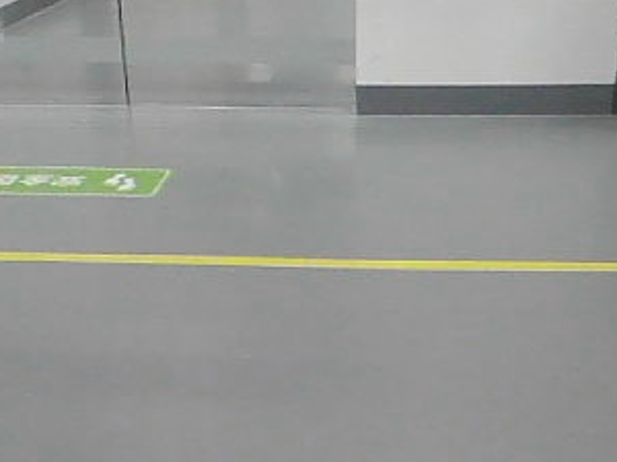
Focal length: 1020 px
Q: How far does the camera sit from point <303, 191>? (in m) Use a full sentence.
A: From the lens, point <303, 191> is about 2.94 m away.
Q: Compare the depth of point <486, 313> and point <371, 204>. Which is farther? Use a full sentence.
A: When point <486, 313> and point <371, 204> are compared by camera distance, the farther is point <371, 204>.
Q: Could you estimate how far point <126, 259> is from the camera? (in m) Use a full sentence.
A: Measured from the camera, point <126, 259> is 2.50 m away.
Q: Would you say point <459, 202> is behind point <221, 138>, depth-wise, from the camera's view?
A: nope
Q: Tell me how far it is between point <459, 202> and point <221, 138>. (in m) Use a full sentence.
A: Between point <459, 202> and point <221, 138>, the distance is 0.97 m.
